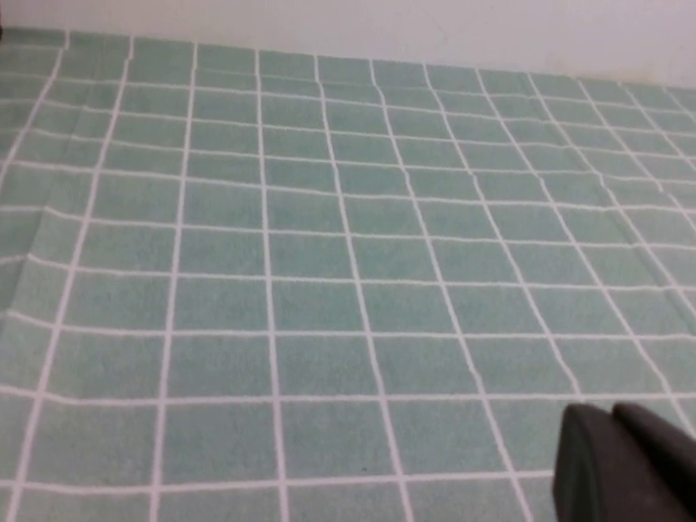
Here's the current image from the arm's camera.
[request] Point (x=619, y=348) is how far from the camera?
[reply] 0.345 m
[request] Kindly provide the distance between point (x=28, y=214) and point (x=158, y=182).
[reply] 0.072 m
[request] So how far away from us is point (x=22, y=323) in this picture?
[reply] 0.290 m
[request] What's the straight distance from point (x=117, y=402) over to point (x=619, y=348)?
[reply] 0.248 m
[request] How far does point (x=158, y=182) lie from the point of view of this shot?
[reply] 0.382 m
[request] From where this photo was taken, how far away is point (x=153, y=220)?
[reply] 0.357 m
[request] Quick one: point (x=28, y=214) or point (x=117, y=402), which is farther out from the camera?
[reply] point (x=28, y=214)
[request] What's the depth of point (x=600, y=481) in this frame?
[reply] 0.087 m
